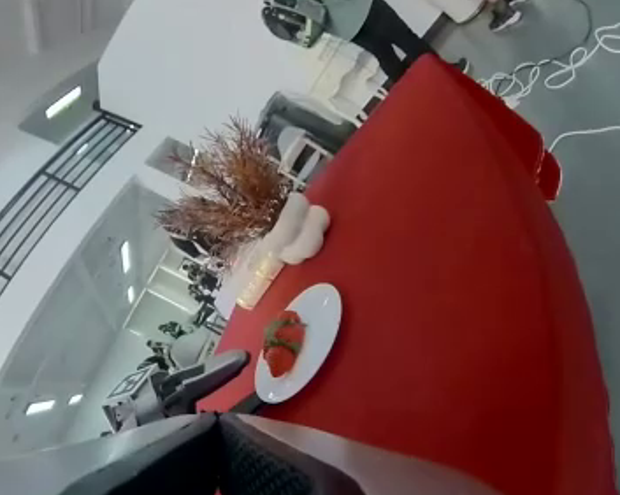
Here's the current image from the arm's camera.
Looking through the camera, the surface at (x=48, y=295) is about 1.91m away.
The range from the camera to the surface at (x=81, y=285) is 2.74m.
Of the two, the surface at (x=28, y=258) and the surface at (x=71, y=148), the farther is the surface at (x=71, y=148).
The estimated depth of the surface at (x=280, y=148) from the camera is 2.63m.
